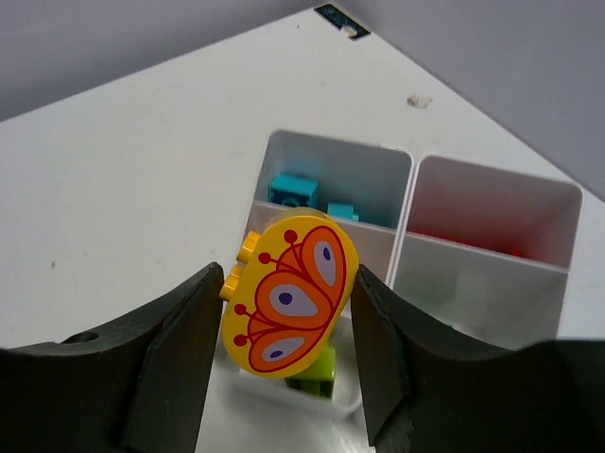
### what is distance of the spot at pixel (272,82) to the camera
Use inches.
About 19.1 inches.

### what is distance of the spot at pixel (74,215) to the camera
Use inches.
About 14.9 inches.

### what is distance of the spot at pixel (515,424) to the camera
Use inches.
About 1.7 inches.

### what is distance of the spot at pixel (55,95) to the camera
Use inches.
About 20.1 inches.

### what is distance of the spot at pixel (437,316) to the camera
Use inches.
About 11.9 inches.

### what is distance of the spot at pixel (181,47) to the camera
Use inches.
About 22.0 inches.

